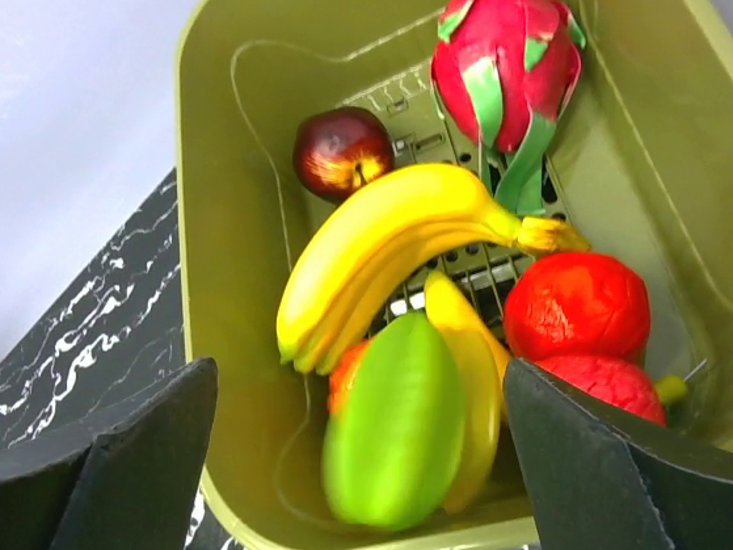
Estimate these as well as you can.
### Estimate the camera's range to the red fruit at (577, 305).
(A) 47.8 centimetres
(B) 26.9 centimetres
B

### Relative to the gripper, how far over to the left or right is the dark red apple at (341, 151)? Answer in cm.
1.5 centimetres left

### Is the banana at (387, 246) within a radius of 7 centimetres around the gripper fingertips?
(A) Yes
(B) No
B

### How far are the pincers' tips from the bin at (675, 141)?
(A) 12.7 centimetres
(B) 22.4 centimetres
B

### how far is the hand from the dragon fruit at (505, 62) at the finger tips
(A) 24.7 centimetres
(B) 94.9 centimetres
(C) 12.6 centimetres
(D) 48.4 centimetres
A

### Check: the red fruit at (577, 305) lies to the left of the end effector?
(A) No
(B) Yes
A

### Moving forward 40 centimetres along where it's aimed, does the hand stay short of the dark red apple at (341, 151)?
(A) No
(B) Yes
A

